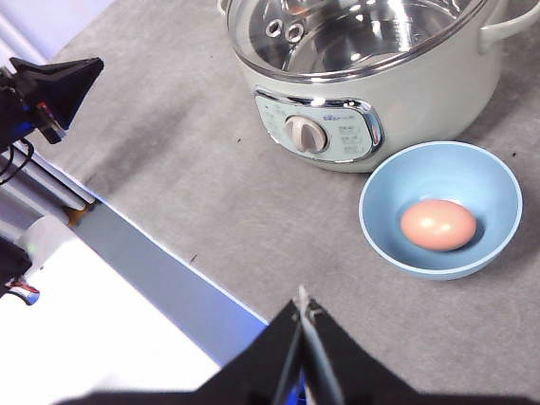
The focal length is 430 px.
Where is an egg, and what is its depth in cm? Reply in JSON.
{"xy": [437, 225], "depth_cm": 34.5}
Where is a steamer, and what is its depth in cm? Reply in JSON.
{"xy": [372, 80], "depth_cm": 31.5}
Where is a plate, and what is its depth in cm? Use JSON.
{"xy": [391, 190], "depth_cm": 38.1}
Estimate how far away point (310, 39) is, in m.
0.451
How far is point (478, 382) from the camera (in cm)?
31.4
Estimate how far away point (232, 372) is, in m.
0.086
